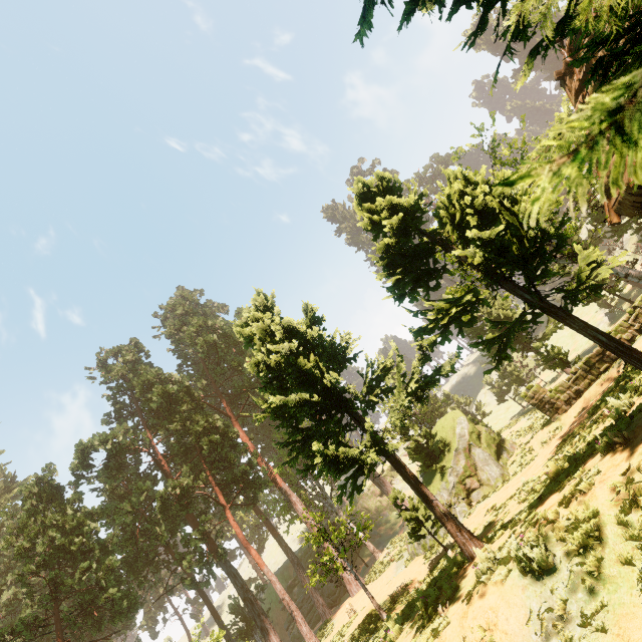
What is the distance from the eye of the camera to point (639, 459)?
5090mm

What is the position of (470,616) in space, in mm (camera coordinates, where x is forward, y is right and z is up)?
(5547, 2591, -5105)

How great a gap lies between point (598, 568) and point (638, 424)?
3.37 meters

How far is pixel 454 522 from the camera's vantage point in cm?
856

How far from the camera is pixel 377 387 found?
38.0ft

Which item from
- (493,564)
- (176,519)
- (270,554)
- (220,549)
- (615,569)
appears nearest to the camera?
(615,569)

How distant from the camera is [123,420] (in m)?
35.7

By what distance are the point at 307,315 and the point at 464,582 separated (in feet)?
28.6

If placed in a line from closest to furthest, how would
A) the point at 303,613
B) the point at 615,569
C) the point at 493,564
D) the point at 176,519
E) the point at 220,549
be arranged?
the point at 615,569 < the point at 493,564 < the point at 220,549 < the point at 176,519 < the point at 303,613

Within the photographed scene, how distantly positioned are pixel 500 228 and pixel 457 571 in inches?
340

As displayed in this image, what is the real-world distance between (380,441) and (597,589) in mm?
6025

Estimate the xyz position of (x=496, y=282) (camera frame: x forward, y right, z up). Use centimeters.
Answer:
(725, 395, 87)

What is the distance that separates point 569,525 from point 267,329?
9.73 meters

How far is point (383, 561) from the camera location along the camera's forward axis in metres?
28.2

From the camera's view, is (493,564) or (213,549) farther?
(213,549)

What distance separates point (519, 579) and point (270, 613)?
49.9m

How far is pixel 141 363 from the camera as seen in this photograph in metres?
39.1

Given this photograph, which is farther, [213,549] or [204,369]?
[204,369]

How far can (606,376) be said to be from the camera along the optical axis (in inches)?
663

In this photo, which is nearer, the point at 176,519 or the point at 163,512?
the point at 163,512

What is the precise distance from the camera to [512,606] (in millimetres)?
5094

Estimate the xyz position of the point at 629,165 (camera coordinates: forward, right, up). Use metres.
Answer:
(0.64, 0.61, 0.31)

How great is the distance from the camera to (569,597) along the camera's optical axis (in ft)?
15.0
